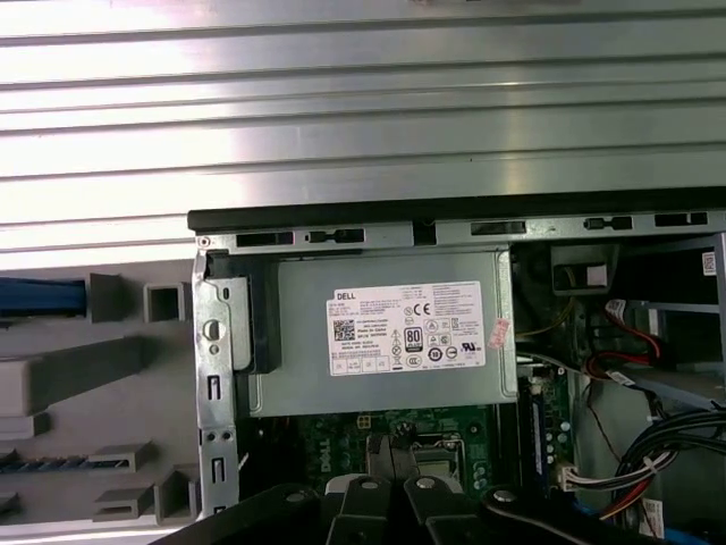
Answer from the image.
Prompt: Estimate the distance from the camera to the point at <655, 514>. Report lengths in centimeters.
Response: 32.8

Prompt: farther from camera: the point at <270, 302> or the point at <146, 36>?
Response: point at <146, 36>

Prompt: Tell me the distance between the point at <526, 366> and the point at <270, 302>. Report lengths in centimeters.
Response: 23.6

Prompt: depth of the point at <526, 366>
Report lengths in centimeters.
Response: 36.2

